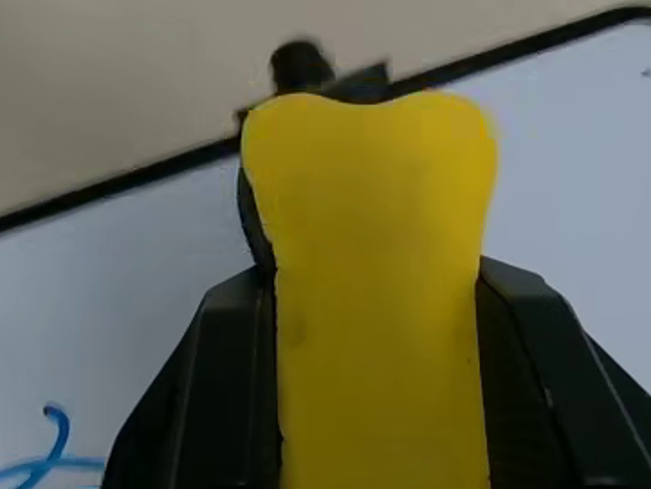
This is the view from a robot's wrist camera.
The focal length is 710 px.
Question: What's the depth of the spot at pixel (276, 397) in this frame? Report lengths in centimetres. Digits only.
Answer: 8.3

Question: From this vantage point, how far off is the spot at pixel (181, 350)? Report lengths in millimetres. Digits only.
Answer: 84

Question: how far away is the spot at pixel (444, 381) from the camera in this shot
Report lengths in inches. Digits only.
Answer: 3.4

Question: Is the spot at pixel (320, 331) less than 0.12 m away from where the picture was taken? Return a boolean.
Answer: True

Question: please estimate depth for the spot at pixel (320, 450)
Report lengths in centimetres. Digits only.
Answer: 8.1

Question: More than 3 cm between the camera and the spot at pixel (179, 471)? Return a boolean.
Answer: True

